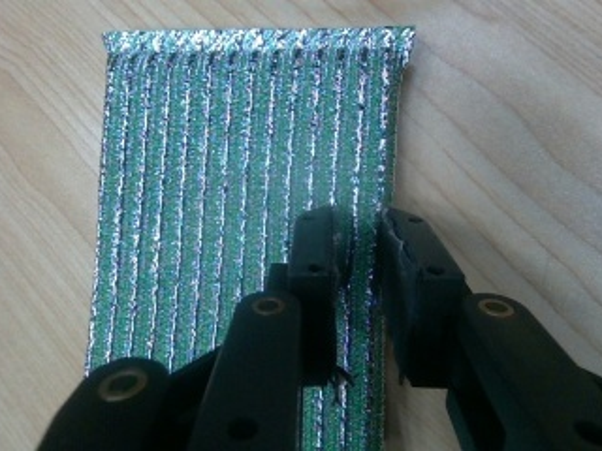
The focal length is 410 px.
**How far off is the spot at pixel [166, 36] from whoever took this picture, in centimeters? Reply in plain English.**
Depth: 11.8 centimeters.

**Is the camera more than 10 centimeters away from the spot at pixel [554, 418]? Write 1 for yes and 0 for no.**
0

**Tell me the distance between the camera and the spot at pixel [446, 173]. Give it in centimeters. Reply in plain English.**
The spot at pixel [446, 173] sits about 11.5 centimeters away.

